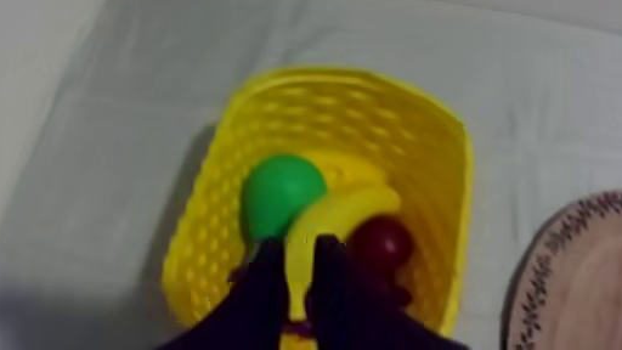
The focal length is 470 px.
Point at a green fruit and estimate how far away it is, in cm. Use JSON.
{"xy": [282, 196], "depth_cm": 37.9}
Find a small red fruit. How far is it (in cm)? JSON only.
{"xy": [383, 242], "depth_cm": 36.3}
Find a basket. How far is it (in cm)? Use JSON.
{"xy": [434, 173], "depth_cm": 38.2}
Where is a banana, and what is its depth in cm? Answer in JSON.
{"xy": [339, 216], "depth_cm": 35.8}
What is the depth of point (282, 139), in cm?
42.7
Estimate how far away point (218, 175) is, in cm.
35.9
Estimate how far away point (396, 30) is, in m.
0.552
